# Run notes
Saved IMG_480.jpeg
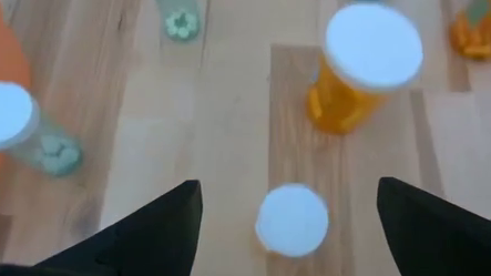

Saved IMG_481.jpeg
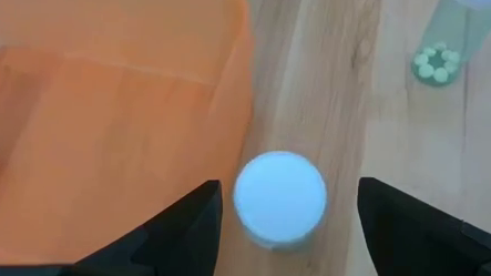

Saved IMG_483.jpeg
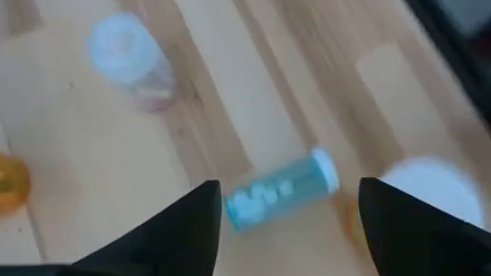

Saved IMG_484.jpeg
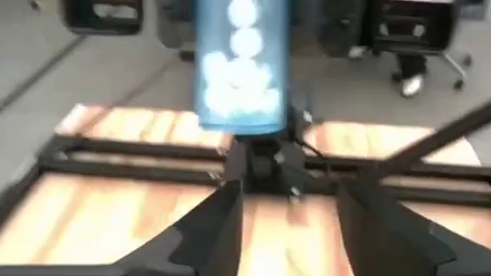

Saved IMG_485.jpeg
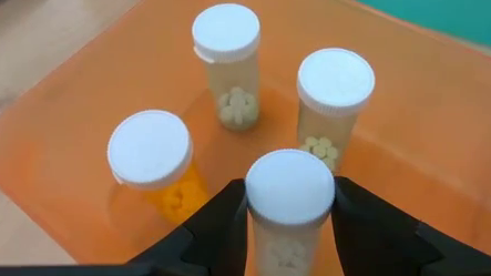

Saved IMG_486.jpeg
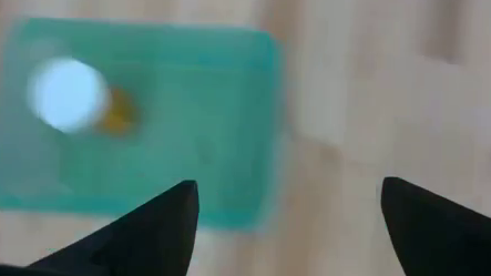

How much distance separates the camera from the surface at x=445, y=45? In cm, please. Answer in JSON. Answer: {"estimate_cm": 28.1}
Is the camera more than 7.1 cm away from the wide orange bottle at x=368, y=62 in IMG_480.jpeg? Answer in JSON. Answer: {"estimate": true}
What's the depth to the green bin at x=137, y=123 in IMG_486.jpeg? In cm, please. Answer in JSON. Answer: {"estimate_cm": 29.5}
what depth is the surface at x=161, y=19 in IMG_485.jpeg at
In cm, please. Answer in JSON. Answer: {"estimate_cm": 15.0}
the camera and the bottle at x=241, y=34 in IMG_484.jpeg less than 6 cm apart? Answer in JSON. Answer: {"estimate": false}
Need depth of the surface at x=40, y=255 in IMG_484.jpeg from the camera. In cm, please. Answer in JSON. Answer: {"estimate_cm": 48.5}
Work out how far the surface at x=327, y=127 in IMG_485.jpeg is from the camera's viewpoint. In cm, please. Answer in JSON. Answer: {"estimate_cm": 13.2}
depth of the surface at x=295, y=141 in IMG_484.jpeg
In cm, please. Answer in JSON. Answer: {"estimate_cm": 54.3}
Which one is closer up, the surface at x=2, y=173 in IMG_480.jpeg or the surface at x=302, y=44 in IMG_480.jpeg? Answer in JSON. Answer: {"estimate": "surface at x=2, y=173 in IMG_480.jpeg"}
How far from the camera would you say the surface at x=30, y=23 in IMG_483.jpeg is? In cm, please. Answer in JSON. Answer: {"estimate_cm": 24.9}
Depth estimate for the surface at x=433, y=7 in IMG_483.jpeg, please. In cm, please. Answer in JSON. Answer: {"estimate_cm": 23.3}
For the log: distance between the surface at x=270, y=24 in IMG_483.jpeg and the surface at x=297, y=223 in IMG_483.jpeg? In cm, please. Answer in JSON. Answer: {"estimate_cm": 12.9}
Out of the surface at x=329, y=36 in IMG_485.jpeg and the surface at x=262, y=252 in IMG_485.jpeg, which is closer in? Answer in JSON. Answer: {"estimate": "surface at x=262, y=252 in IMG_485.jpeg"}
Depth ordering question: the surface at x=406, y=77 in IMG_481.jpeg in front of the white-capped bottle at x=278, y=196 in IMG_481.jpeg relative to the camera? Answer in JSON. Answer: {"estimate": false}
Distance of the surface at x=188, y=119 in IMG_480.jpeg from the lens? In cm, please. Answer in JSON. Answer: {"estimate_cm": 21.2}
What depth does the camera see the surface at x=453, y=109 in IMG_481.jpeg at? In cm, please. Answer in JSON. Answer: {"estimate_cm": 16.7}
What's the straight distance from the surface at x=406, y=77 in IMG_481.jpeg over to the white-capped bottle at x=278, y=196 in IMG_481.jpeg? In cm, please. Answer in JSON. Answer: {"estimate_cm": 11.4}
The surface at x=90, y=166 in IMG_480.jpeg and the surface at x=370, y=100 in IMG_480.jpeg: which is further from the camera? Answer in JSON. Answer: {"estimate": "surface at x=90, y=166 in IMG_480.jpeg"}
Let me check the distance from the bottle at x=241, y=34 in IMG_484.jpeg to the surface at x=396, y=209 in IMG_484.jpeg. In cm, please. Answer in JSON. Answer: {"estimate_cm": 5.2}
